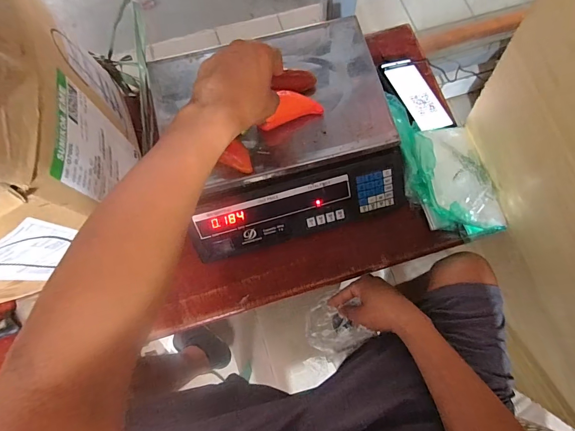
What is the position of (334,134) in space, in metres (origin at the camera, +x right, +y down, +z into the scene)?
(0.071, -0.121, 0.504)

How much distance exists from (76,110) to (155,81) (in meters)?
0.154

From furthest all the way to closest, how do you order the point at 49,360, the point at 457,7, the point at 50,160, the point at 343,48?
the point at 457,7 > the point at 343,48 > the point at 50,160 > the point at 49,360

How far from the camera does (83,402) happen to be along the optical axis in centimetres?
19.9

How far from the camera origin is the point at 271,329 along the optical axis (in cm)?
95.8

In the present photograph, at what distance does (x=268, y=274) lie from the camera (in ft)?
1.850

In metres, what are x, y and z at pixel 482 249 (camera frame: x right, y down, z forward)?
(0.423, 0.074, 0.707)

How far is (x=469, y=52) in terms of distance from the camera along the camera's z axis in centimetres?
93.6

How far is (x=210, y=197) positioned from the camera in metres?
0.503

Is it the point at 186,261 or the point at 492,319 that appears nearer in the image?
the point at 492,319

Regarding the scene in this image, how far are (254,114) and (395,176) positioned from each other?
275 mm

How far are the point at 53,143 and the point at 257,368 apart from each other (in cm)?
77.1

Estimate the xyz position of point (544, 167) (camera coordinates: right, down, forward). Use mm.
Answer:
(324, -61, 405)

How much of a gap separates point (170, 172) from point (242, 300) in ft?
1.075

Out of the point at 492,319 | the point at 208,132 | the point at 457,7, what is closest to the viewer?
the point at 208,132

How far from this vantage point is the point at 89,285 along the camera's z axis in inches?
8.83

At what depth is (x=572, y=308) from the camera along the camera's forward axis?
1.459ft

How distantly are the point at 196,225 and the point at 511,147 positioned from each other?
1.551 ft

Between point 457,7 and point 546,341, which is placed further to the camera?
point 457,7

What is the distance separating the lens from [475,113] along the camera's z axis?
21.21 inches

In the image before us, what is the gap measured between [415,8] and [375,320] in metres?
1.375

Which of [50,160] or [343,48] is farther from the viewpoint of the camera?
[343,48]

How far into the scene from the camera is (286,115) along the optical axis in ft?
1.594
